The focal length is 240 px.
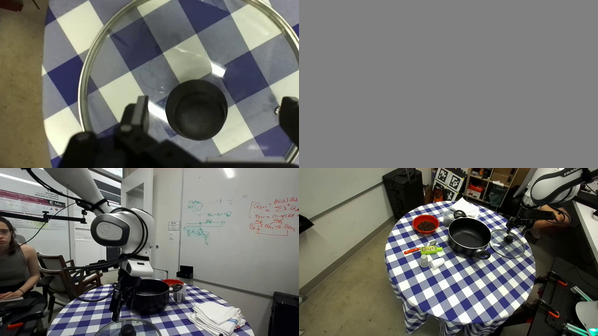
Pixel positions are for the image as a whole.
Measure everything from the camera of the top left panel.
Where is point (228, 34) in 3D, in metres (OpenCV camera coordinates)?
(0.083, -0.052, 0.246)

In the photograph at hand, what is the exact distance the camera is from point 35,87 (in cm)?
107.8

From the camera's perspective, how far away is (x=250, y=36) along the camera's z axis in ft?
0.799

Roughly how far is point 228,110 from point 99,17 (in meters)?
0.172

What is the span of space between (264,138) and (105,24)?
0.215m

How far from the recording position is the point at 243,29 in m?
0.243

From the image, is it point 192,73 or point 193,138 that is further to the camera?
point 192,73

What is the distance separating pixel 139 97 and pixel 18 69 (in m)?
1.077

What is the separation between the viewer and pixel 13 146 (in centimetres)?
113.6

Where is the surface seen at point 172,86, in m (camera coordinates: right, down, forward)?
(0.026, 0.002, 0.262)

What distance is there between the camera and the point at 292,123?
0.139 m

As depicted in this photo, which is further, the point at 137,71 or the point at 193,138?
the point at 137,71

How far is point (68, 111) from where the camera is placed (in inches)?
11.09

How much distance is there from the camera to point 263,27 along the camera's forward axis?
24.1cm

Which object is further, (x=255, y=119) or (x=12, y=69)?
(x=12, y=69)

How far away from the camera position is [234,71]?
0.826ft

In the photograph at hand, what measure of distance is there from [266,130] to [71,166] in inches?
9.06
